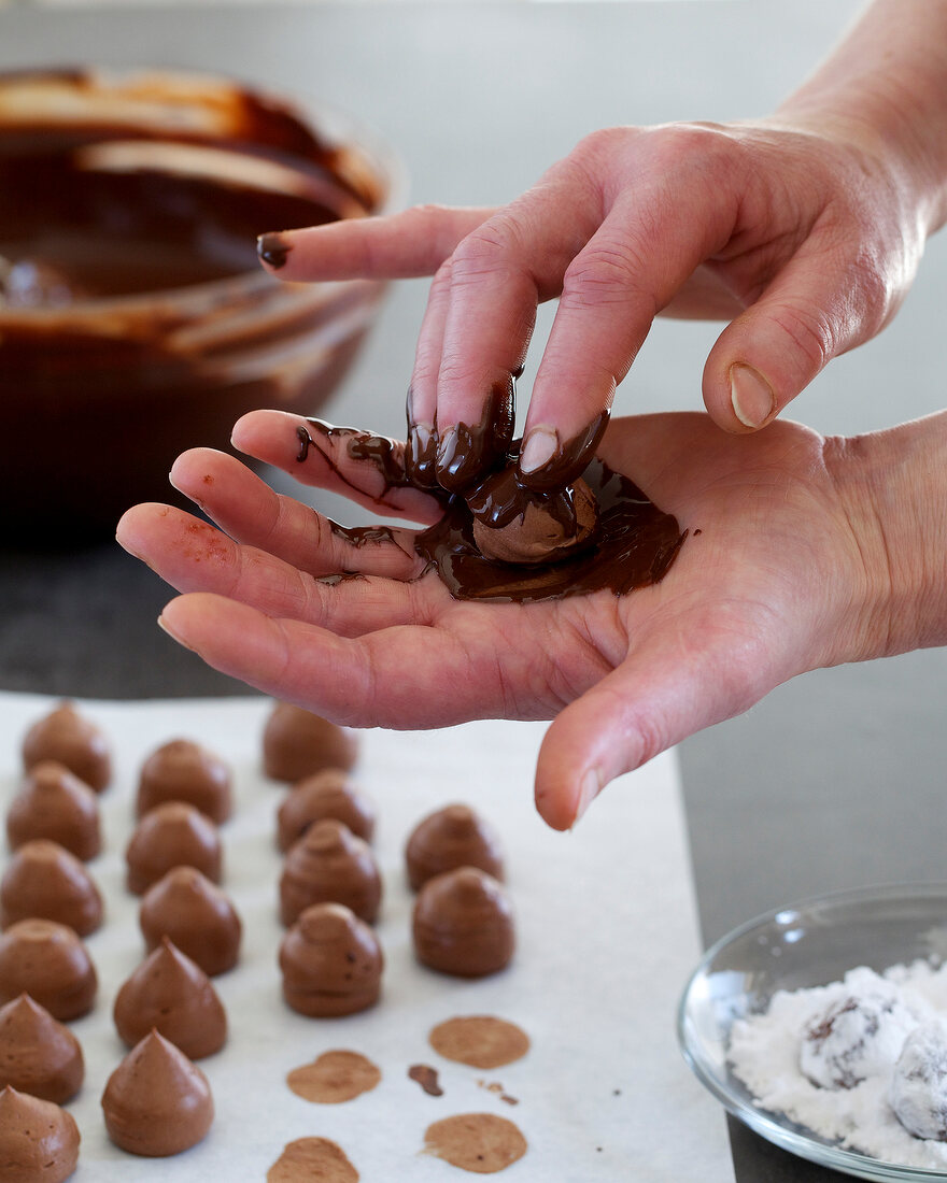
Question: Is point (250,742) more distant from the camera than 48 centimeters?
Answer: yes

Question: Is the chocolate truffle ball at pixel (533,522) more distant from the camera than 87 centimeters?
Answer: no

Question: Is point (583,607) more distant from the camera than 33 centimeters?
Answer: yes

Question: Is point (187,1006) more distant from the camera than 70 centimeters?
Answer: no

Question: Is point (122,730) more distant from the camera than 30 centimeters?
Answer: yes

